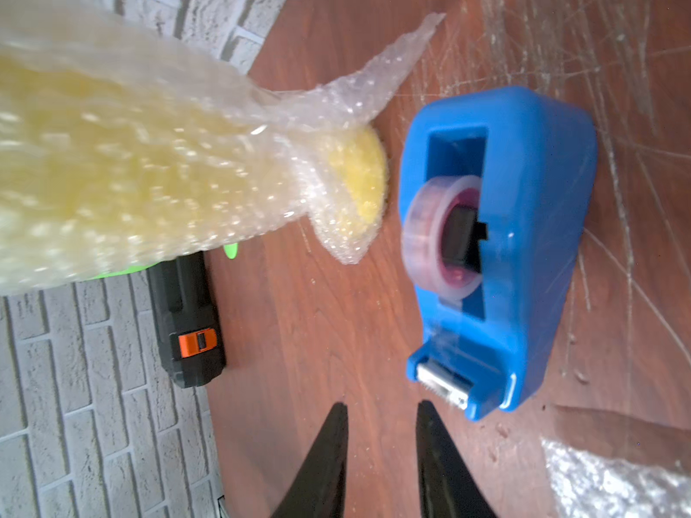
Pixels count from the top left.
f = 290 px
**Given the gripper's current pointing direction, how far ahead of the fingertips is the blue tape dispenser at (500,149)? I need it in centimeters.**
2.8

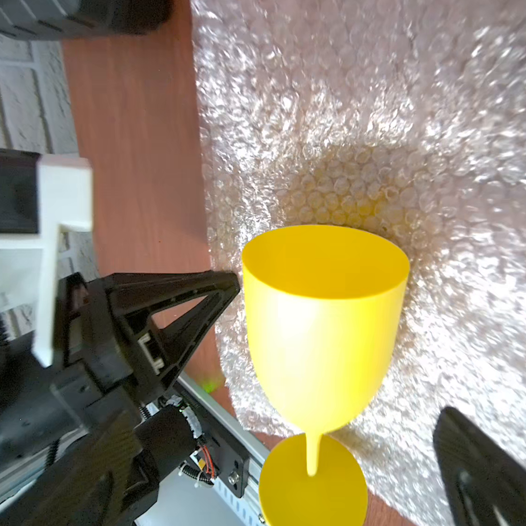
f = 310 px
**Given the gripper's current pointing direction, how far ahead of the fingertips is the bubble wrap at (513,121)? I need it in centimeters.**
7.7

